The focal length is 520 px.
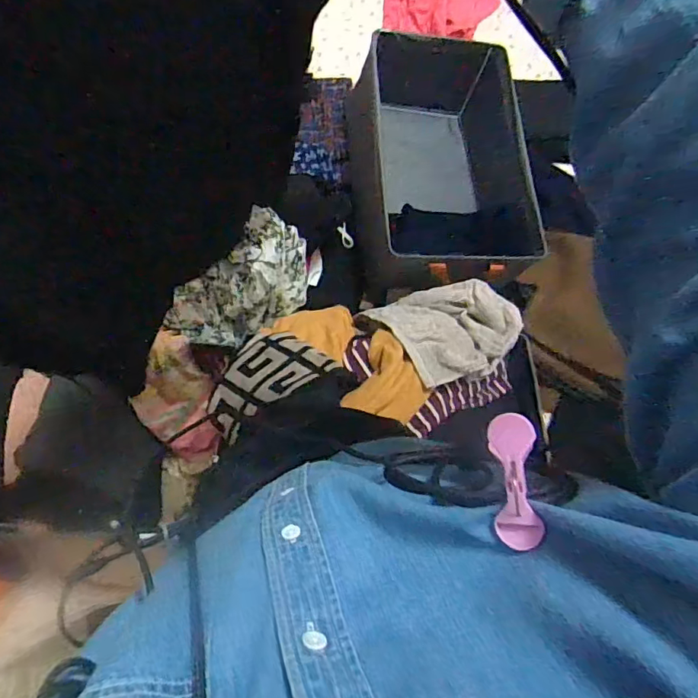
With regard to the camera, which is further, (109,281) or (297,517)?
(109,281)

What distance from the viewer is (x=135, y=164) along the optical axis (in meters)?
0.772

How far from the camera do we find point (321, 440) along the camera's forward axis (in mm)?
657

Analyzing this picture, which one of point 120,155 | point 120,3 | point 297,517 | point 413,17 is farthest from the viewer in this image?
point 413,17

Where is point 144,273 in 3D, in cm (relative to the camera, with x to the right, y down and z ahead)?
(-33.3, -12.4, 82.6)

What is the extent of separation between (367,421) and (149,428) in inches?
17.05

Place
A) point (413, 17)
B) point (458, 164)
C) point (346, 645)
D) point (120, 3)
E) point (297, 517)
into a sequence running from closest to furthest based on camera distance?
point (346, 645) → point (297, 517) → point (120, 3) → point (458, 164) → point (413, 17)

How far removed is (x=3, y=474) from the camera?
2.616ft

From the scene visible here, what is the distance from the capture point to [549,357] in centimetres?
96.5

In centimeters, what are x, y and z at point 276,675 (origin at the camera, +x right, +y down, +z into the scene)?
(-3.1, 14.0, 22.4)

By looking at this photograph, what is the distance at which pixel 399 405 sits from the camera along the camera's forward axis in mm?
719

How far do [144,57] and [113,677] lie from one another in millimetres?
743

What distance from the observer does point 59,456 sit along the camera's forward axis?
83.4cm

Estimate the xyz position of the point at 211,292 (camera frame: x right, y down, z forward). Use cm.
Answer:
(-22.9, -9.5, 84.9)

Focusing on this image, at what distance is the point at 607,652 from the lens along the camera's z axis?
0.202 meters

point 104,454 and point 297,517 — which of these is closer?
point 297,517

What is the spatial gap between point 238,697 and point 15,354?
2.504 feet

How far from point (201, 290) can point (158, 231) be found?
0.115m

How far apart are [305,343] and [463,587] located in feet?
1.767

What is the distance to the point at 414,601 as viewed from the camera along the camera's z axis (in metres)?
0.270

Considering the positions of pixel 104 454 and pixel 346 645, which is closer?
pixel 346 645

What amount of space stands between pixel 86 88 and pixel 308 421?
556mm

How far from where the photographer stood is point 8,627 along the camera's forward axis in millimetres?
840
